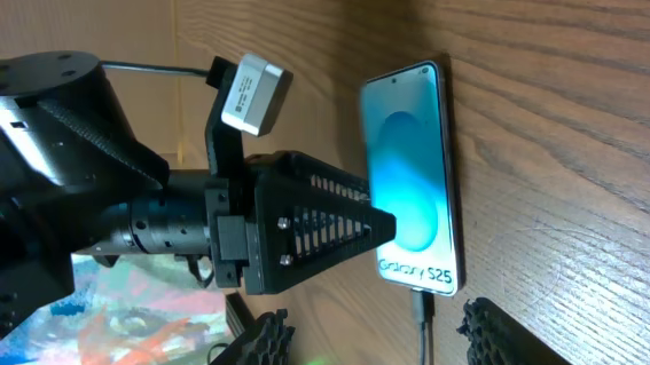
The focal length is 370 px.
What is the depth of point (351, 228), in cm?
21.4
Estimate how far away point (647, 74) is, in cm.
14.5
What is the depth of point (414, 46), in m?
0.239
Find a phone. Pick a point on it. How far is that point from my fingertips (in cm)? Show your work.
Where the fingertips would meet: at (362, 335), depth ~ 9.5 cm
Phone: at (404, 104), depth ~ 23.8 cm
Ahead = object depth - fingertip depth = 23.8 - 9.5 = 14.3 cm
Right of the fingertips ~ 2.6 cm
Down from the fingertips ~ -9.5 cm
Distance = sqrt(ahead**2 + right**2 + down**2) = sqrt(14.3**2 + 2.6**2 + (-9.5)**2) = 17.4 cm
